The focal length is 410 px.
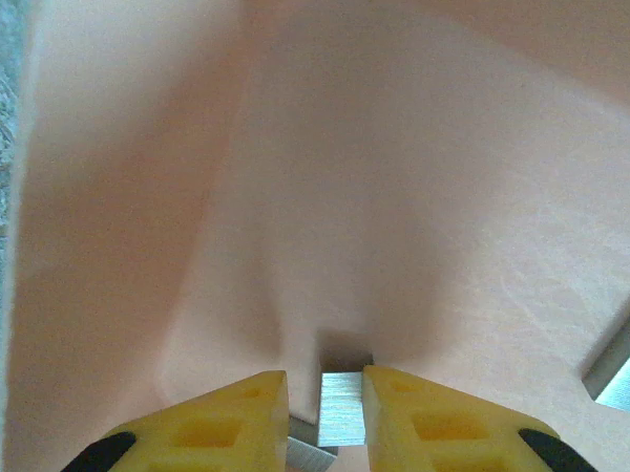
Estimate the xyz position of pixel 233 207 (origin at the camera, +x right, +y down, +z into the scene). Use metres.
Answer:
(-0.017, -0.006, 0.084)

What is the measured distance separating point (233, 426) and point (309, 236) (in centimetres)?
3.8

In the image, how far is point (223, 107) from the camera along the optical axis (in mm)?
76

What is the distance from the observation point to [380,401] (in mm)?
75

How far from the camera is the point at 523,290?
8.2 cm

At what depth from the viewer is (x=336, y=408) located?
0.10m

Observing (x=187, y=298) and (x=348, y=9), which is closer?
(x=348, y=9)

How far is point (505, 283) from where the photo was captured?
0.08 m

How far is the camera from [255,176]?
81 mm

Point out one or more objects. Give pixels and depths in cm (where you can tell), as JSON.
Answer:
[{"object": "pink tray", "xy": [122, 192]}, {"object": "staple strip", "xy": [340, 409], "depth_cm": 9.9}]

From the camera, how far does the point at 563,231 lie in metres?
0.08

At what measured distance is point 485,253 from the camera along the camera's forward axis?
8.0 centimetres

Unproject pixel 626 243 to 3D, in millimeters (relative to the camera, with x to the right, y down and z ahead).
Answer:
(58, 1, 74)

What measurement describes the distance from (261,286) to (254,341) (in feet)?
0.05

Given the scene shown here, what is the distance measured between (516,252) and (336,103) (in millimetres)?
45

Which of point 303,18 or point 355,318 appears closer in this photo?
point 303,18

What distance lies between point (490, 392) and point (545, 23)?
7.8cm
